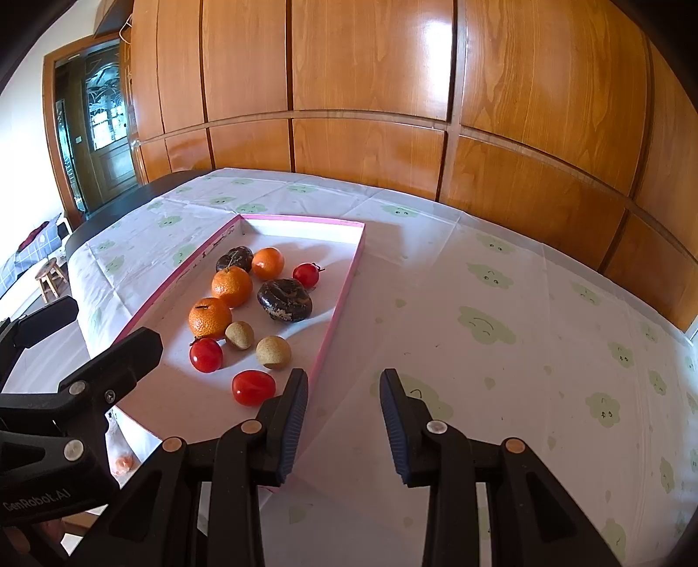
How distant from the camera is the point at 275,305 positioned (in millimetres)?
213

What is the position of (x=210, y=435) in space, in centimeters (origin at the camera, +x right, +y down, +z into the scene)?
(-9.4, 9.3, 15.8)

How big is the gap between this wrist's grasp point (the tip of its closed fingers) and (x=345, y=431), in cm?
6.6

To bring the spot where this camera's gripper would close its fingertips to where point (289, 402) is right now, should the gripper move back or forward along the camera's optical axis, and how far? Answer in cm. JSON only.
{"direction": "back", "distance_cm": 3.8}

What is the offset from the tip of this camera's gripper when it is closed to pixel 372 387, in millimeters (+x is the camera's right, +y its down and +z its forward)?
(21, 28, 68)

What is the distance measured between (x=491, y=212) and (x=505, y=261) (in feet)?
0.54

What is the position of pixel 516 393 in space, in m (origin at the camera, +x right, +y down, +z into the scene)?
(0.153, 0.078, 0.191)

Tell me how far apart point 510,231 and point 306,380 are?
18.11 inches

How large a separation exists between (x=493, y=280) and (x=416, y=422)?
290 mm

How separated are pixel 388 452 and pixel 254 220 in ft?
1.08

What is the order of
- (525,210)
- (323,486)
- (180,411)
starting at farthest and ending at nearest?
(525,210) → (180,411) → (323,486)

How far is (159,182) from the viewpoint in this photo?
71.2 cm

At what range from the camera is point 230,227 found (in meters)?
0.34

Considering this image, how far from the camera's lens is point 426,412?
85 millimetres

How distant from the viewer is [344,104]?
1.472 feet

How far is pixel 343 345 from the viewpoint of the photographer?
226mm

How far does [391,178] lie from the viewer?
51.2cm

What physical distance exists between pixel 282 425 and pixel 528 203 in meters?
0.53

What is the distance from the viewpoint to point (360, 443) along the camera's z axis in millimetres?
164

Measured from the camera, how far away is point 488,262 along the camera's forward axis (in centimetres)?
33.1

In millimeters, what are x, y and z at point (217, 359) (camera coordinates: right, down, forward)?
(-98, 43, 190)

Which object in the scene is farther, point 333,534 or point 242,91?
point 242,91

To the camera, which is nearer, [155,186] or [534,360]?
[534,360]

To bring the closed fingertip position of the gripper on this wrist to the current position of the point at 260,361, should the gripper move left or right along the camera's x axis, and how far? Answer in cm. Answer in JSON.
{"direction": "left", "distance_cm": 6.4}

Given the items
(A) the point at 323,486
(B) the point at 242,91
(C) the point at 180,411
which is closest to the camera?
(A) the point at 323,486

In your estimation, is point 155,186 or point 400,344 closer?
point 400,344

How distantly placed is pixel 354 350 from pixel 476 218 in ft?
1.21
